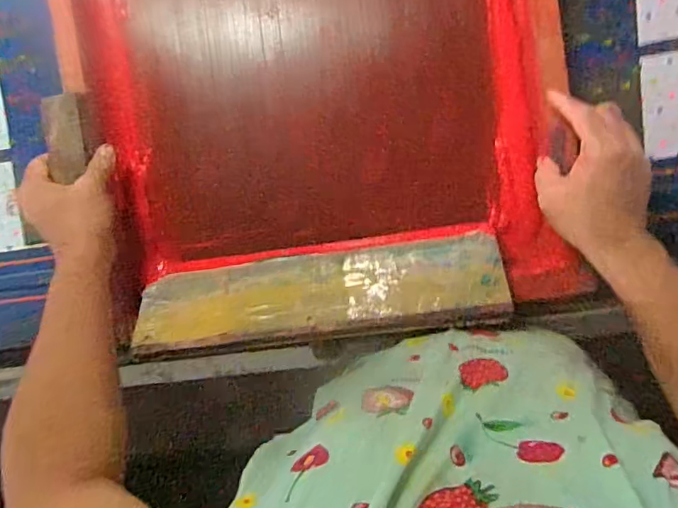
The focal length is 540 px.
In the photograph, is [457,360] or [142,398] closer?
[457,360]

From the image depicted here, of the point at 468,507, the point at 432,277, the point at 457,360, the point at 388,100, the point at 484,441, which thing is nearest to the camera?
the point at 468,507

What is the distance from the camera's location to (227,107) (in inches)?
24.28

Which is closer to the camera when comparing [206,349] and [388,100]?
[206,349]

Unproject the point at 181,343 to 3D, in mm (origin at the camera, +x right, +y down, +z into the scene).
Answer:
(-161, 91, 549)

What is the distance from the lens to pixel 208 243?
2.069ft

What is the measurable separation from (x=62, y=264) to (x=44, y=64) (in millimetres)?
274

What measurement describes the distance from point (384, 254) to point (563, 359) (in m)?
0.20

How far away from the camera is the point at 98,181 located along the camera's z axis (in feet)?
1.85

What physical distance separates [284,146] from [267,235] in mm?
106

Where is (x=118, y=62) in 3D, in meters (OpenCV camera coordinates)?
(-0.256, -0.222, 0.621)

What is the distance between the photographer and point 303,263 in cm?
58.4

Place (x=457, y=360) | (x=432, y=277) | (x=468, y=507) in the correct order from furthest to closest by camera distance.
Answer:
(x=432, y=277) > (x=457, y=360) > (x=468, y=507)

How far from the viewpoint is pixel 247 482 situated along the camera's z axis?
0.39 metres

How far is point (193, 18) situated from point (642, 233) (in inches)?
20.33

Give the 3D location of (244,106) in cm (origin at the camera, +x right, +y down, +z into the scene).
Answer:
(-10.9, -16.9, 61.6)

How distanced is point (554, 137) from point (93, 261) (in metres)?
0.48

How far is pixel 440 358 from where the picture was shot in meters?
0.46

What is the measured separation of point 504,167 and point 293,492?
0.39 meters

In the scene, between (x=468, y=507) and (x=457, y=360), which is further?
(x=457, y=360)

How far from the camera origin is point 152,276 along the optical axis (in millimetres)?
624

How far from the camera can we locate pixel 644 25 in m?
0.55

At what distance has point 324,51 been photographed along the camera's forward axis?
59.7cm
